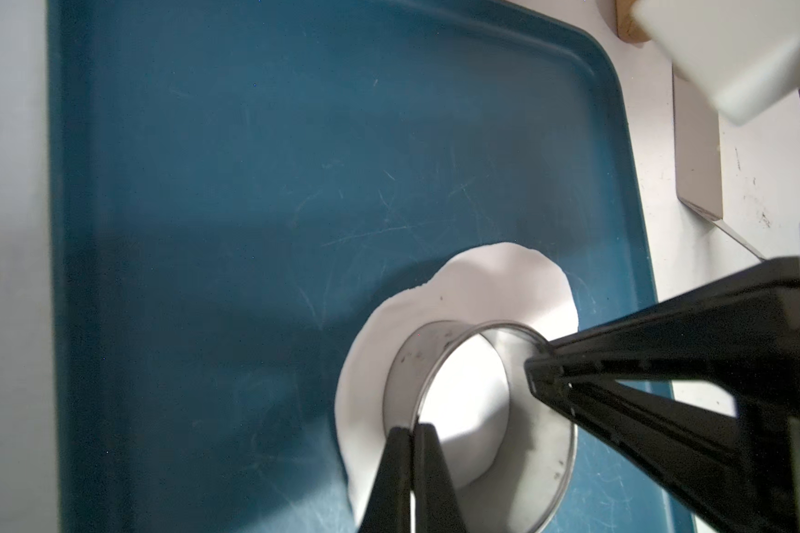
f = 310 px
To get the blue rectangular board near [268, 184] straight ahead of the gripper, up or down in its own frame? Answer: For pointing at the blue rectangular board near [268, 184], the required vertical shift in gripper coordinates is up.
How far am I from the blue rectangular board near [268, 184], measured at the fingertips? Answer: Around 9.4 centimetres to the blue rectangular board near [268, 184].
